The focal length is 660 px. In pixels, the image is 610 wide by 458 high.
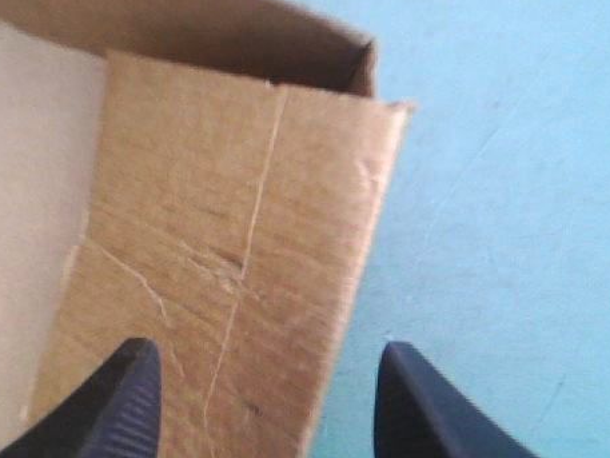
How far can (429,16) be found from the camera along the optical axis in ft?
0.807

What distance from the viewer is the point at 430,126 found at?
25.0cm

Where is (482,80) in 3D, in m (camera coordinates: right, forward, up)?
(0.066, 0.251, 0.055)

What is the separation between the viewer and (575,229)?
261mm

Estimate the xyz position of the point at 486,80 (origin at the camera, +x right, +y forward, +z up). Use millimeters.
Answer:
(67, 251, 55)

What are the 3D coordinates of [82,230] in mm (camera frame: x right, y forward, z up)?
(-81, 234, -1)

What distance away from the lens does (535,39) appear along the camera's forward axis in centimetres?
25.1

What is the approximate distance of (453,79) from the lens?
0.250m

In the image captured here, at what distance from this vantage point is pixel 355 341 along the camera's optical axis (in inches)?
10.07

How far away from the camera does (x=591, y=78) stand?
255 mm

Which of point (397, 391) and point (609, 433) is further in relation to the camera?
point (609, 433)

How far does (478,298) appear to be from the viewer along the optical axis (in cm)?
26.1

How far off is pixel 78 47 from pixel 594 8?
189 mm

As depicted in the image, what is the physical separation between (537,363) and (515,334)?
15 mm

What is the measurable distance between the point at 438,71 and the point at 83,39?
0.128 meters

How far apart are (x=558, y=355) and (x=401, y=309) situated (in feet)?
0.214

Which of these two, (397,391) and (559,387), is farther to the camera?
(559,387)

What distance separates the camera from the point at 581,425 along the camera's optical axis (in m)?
0.271

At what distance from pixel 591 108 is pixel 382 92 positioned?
7.9 centimetres

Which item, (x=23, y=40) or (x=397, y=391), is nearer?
(x=397, y=391)

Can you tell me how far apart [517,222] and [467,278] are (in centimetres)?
2.8
